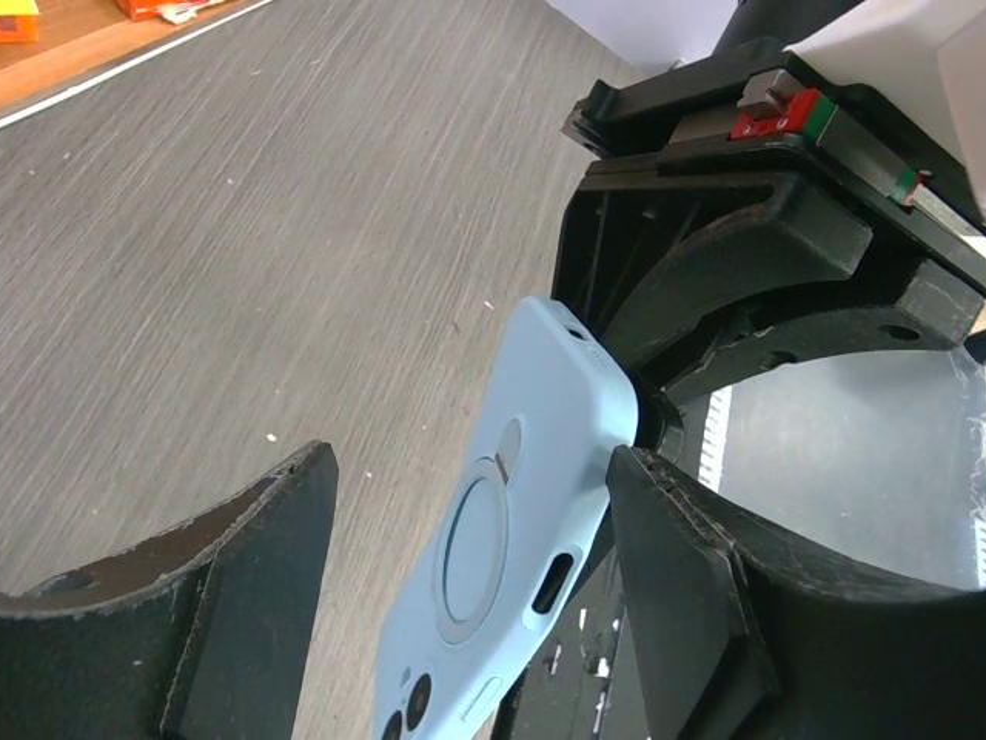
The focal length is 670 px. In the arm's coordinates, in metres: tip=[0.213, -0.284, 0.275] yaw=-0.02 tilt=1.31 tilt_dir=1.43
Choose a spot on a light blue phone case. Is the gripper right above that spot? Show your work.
Light blue phone case: pixel (478, 605)
Spot straight below the gripper: (279, 578)
Error right in the picture: about 0.022 m
Error up in the picture: about -0.028 m
Picture right, in the arm's axes = (cos(yaw), sin(yaw)) = (cos(-0.02), sin(-0.02)) = (1.000, -0.020)
Picture up, in the arm's axes = (-sin(yaw), cos(yaw)) = (0.020, 1.000)
Move = error right * picture right + error up * picture up = 0.022 * (1.000, -0.020) + (-0.028) * (0.020, 1.000) = (0.021, -0.028) m
Target = tip + move = (0.213, -0.284) + (0.021, -0.028) = (0.234, -0.312) m
Length of the move = sqrt(0.021^2 + (-0.028)^2) = 0.035 m
Lined up (within 0.02 m)? 0.035 >= 0.02, so no
